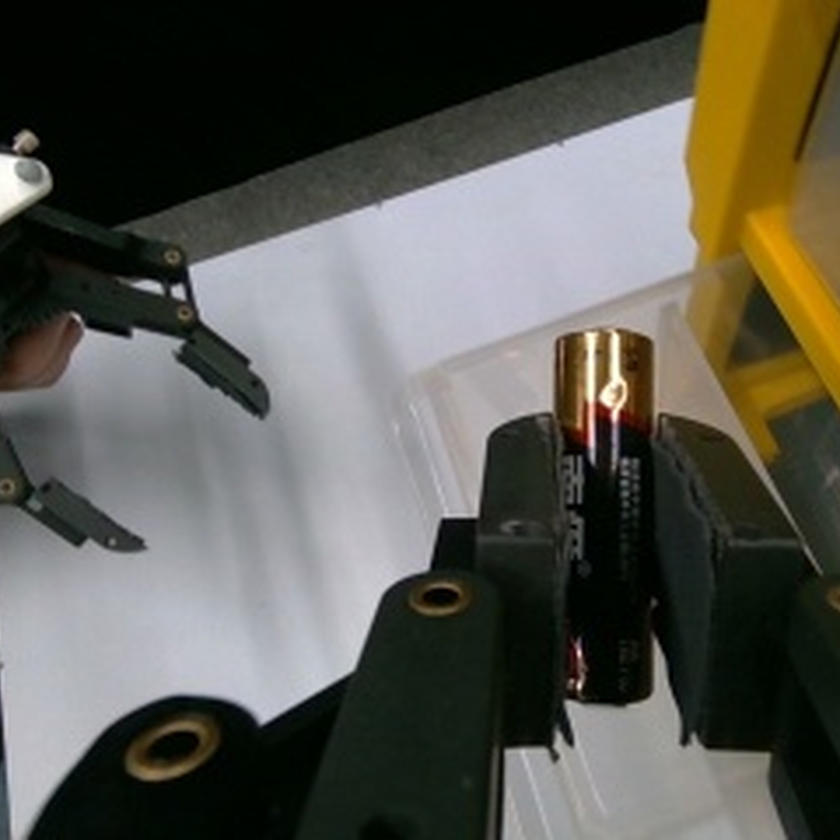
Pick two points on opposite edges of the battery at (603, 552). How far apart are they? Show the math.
Real size ~ 4.8 cm
Edges: (603, 330), (603, 701)
Apparent size = 701 - 330 = 371 px
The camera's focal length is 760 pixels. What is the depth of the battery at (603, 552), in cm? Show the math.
Depth = focal length * real size / apparent size = 760 * 4.8 / 371 = 9.8 cm
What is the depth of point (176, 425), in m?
0.42
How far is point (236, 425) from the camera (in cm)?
41.7
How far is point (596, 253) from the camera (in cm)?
46.0
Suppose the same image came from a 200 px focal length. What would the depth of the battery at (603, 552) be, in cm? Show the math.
Depth = focal length * real size / apparent size = 200 * 4.8 / 371 = 2.6 cm
